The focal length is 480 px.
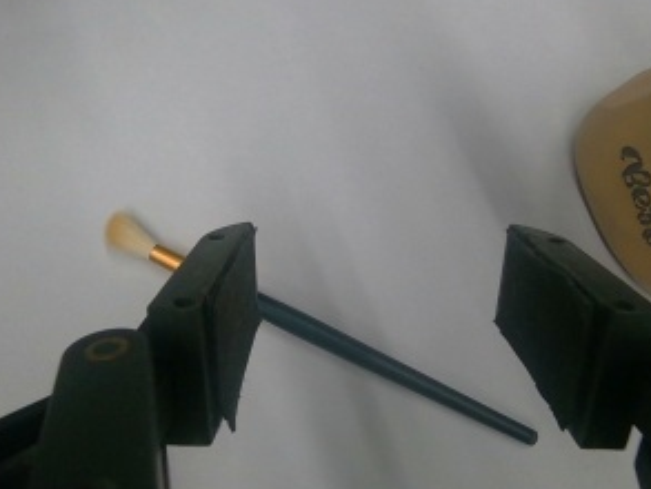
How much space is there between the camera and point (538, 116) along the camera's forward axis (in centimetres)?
18.6

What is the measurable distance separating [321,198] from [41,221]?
0.322 feet

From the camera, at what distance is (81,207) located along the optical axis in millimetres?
172

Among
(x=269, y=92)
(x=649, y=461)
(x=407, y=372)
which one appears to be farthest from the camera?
(x=269, y=92)

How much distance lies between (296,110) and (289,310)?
0.08m

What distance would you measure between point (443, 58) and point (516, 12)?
0.128ft

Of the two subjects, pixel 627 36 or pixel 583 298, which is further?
pixel 627 36

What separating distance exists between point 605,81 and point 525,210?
66 mm

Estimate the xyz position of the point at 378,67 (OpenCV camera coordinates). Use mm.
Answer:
(21, -69, 187)

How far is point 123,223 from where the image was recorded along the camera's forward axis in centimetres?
16.9

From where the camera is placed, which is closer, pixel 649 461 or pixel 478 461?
pixel 649 461

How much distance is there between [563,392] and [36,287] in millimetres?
163

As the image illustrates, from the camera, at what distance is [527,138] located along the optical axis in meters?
0.18

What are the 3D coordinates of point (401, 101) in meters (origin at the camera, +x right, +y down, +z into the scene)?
(0.029, -0.055, 0.185)

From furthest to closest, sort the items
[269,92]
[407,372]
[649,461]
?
[269,92] → [407,372] → [649,461]

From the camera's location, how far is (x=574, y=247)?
0.09 m

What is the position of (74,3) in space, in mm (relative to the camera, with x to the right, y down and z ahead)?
(-97, -93, 187)

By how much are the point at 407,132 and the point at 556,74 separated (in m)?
0.07

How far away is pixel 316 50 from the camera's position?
0.616 ft

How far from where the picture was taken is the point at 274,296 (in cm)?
16.9

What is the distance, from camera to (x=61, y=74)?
7.13 inches

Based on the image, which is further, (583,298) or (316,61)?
(316,61)

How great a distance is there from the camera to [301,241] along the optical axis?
17.3 cm
